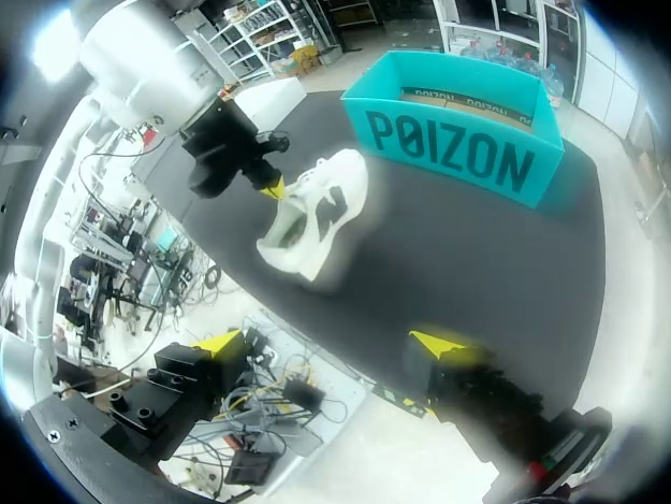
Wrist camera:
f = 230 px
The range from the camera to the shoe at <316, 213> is thirty-seven centimetres.
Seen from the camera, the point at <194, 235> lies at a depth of sixty-three centimetres.
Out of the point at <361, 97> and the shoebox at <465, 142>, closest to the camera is the shoebox at <465, 142>.
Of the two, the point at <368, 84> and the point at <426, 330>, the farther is the point at <368, 84>.
